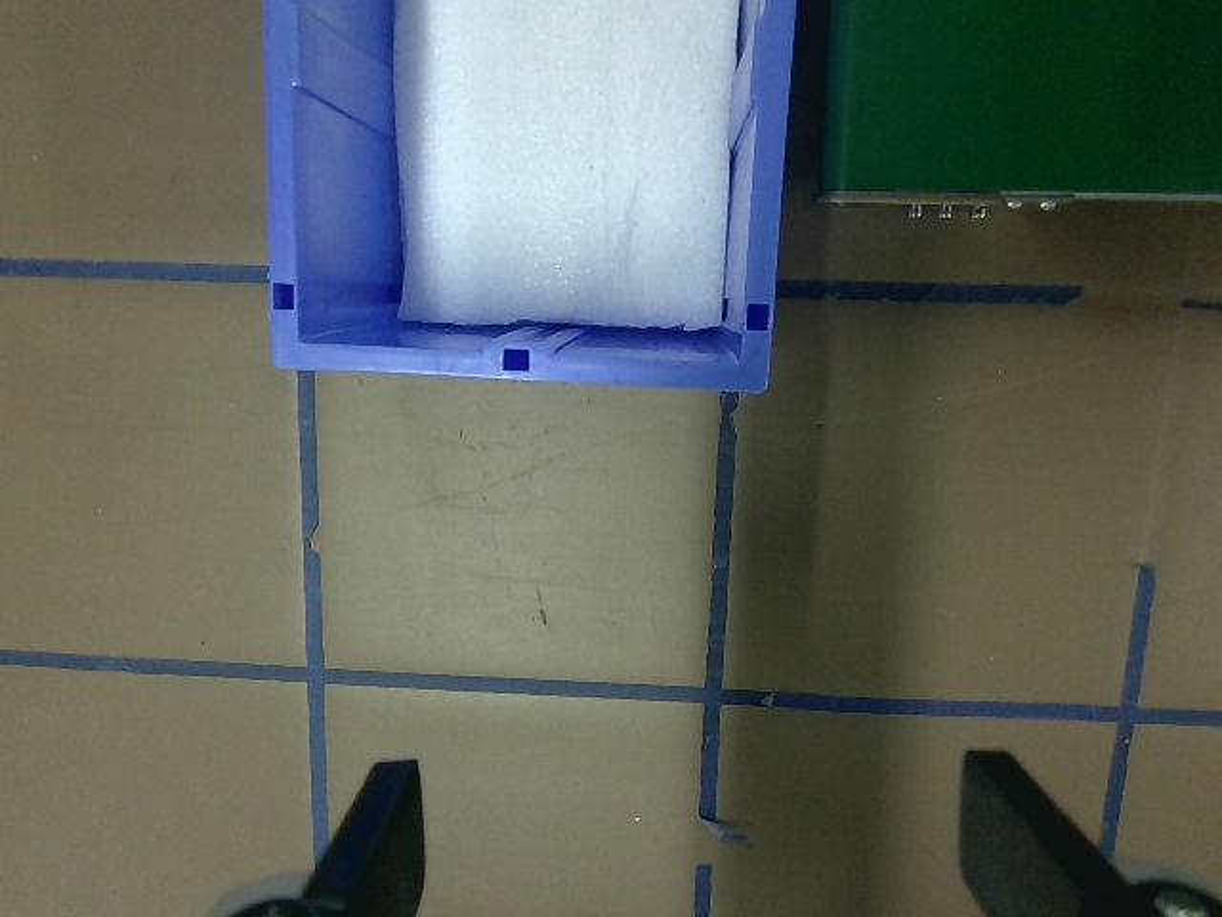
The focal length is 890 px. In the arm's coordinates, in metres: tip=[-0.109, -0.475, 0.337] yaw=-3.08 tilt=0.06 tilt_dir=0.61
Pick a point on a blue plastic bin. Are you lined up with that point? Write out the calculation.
Blue plastic bin: at (337, 249)
Spot straight below the gripper: (672, 476)
Error right in the image ≈ -0.147 m
Error up in the image ≈ 0.119 m
Image right, in the arm's axes = (cos(yaw), sin(yaw)) = (cos(-3.08), sin(-3.08)) = (-0.998, -0.062)
Image up, in the arm's axes = (-sin(yaw), cos(yaw)) = (0.062, -0.998)
Move = error right × image right + error up × image up = -0.147 × (-0.998, -0.062) + 0.119 × (0.062, -0.998) = (0.154, -0.110) m
Target = tip + move = (-0.109, -0.475) + (0.154, -0.110) = (0.045, -0.585) m
Length of the move = √(0.154² + (-0.110)²) = 0.189 m
Lined up (within 0.02 m)? 0.189 ≥ 0.02, so no
